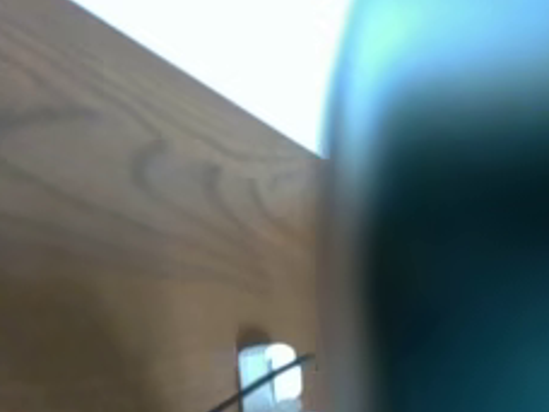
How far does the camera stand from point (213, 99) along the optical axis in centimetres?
67.0

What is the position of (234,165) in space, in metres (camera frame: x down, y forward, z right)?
(-0.033, 0.685, -0.029)

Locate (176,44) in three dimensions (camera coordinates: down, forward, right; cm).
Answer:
(-11.2, 59.3, -6.3)

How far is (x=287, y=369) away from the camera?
628 millimetres

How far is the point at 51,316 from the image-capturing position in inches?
17.61

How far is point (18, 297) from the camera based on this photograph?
0.429 metres

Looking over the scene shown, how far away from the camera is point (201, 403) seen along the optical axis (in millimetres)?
565

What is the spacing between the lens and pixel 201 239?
61.0 centimetres

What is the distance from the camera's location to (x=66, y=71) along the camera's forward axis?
0.501 meters

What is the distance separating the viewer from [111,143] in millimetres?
529

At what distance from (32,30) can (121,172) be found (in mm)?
97

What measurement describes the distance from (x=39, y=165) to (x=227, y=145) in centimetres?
23.1

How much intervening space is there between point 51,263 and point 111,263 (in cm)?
5.2

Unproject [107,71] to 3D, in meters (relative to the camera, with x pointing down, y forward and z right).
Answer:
(-0.083, 0.539, -0.099)

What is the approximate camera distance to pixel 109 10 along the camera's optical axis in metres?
0.538

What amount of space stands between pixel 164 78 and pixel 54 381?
0.248 meters
